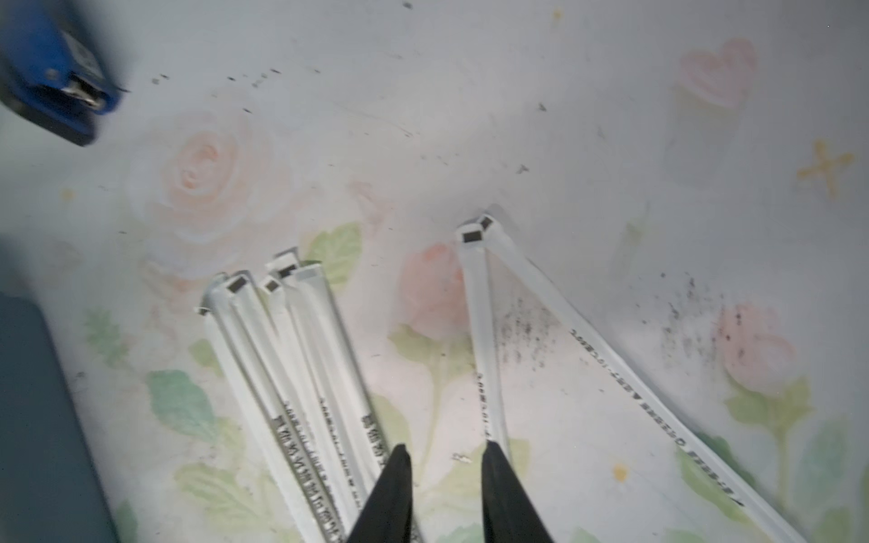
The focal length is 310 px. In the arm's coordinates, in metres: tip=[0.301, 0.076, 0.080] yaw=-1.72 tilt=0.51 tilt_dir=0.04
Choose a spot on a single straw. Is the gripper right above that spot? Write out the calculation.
Single straw: pixel (484, 352)
Going straight down, the gripper lands at: (452, 387)
Error right in the picture ≈ 0.018 m
Error up in the picture ≈ 0.018 m
Picture right, in the arm's axes = (cos(yaw), sin(yaw)) = (cos(-1.72), sin(-1.72)) = (-0.149, -0.989)
Picture up, in the arm's axes = (-sin(yaw), cos(yaw)) = (0.989, -0.149)
Move = error right * picture right + error up * picture up = 0.018 * (-0.149, -0.989) + 0.018 * (0.989, -0.149) = (0.015, -0.020) m
Goal = tip + move = (0.301, 0.076) + (0.015, -0.020) = (0.316, 0.056) m
Length of the move = sqrt(0.015^2 + (-0.020)^2) = 0.025 m
Lined up (within 0.02 m)? 0.025 >= 0.02, so no
